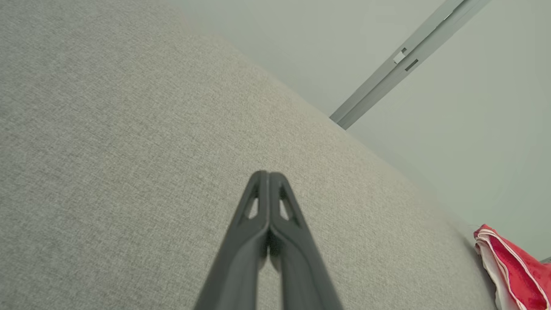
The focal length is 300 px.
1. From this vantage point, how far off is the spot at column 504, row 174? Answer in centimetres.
82.9 cm
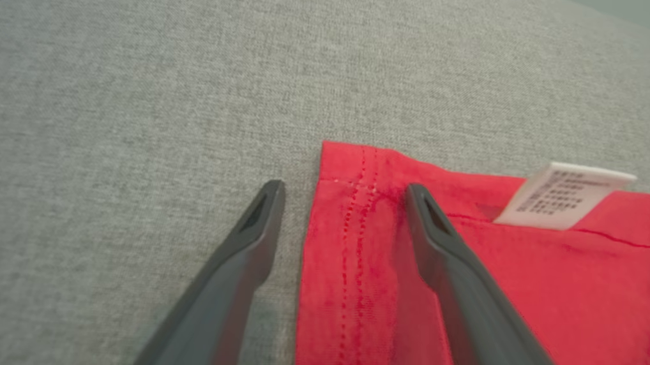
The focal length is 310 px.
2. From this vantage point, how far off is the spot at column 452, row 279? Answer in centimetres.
7.2 cm
